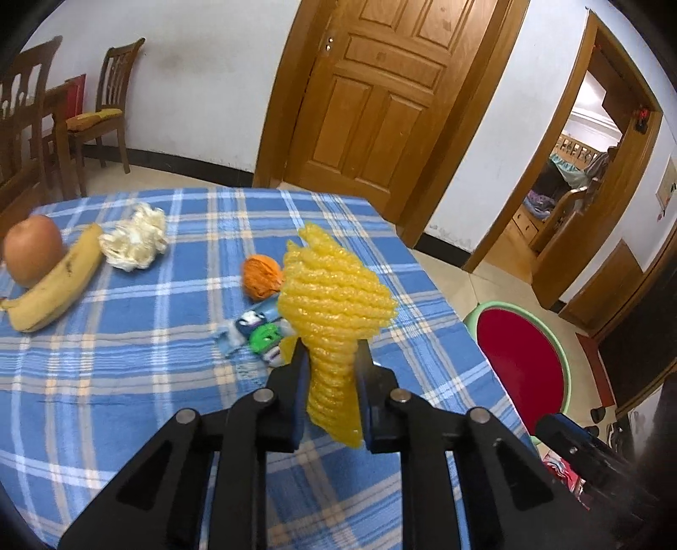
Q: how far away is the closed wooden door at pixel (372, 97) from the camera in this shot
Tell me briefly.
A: Estimated at 113.4 centimetres.
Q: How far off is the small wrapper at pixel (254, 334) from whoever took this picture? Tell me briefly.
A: Depth: 16.9 centimetres.
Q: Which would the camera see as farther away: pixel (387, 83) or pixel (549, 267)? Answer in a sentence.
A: I think pixel (549, 267).
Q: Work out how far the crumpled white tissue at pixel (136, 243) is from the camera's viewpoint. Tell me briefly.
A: Roughly 16.3 centimetres from the viewpoint.
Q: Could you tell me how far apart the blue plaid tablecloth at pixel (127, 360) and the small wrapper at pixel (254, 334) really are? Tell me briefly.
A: 10.0 centimetres
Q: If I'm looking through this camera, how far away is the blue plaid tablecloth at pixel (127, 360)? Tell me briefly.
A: Close to 13.3 centimetres.
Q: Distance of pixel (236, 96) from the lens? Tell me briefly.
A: Roughly 100.4 centimetres.
